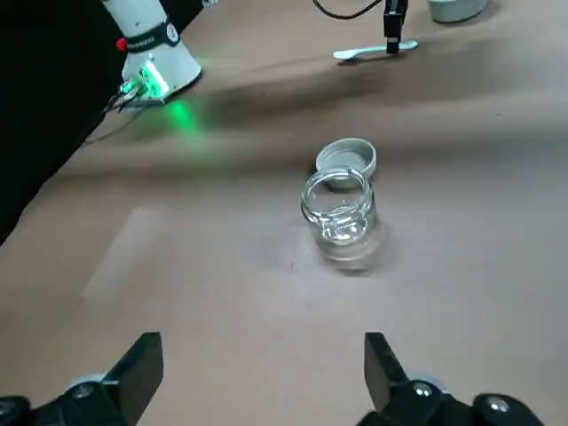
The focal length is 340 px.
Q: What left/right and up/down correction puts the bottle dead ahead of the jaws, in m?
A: Right by 0.070 m / up by 0.027 m
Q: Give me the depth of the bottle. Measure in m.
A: 0.393 m
